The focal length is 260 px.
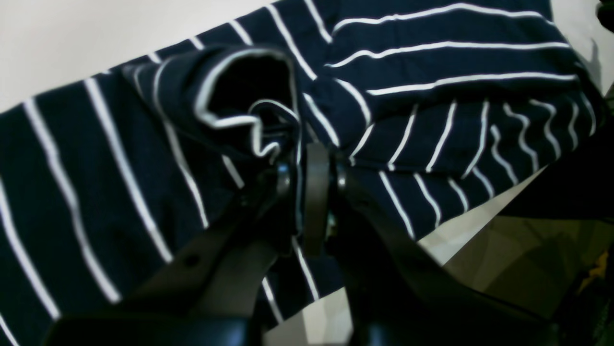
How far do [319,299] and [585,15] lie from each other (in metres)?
0.412

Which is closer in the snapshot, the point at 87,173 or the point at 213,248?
the point at 213,248

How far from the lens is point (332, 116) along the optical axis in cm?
17.4

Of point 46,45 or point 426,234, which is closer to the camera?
point 46,45

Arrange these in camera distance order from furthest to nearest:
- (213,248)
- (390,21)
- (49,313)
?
(390,21), (49,313), (213,248)

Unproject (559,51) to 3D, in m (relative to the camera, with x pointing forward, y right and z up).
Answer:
(0.223, 0.215, 0.109)

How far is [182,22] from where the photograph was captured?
0.543 ft

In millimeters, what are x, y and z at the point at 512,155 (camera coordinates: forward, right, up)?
(228, 176, 18)

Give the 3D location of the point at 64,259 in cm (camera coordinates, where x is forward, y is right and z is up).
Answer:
(14.6, -14.1, -4.8)

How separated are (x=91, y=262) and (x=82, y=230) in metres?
0.019

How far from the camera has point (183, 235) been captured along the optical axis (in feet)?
0.520

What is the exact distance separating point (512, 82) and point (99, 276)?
32.4cm

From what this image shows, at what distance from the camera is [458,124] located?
209 mm

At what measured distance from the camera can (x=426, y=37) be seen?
0.666 ft

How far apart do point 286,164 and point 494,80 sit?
0.204 m

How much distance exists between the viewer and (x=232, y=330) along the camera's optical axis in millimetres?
39

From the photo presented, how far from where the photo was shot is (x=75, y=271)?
0.480ft

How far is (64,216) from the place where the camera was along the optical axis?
0.479 ft

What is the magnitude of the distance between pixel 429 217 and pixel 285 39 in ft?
0.560

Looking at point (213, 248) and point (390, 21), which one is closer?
point (213, 248)

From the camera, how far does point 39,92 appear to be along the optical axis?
143mm

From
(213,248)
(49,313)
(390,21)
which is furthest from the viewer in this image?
(390,21)

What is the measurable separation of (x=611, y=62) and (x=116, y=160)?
0.496 m
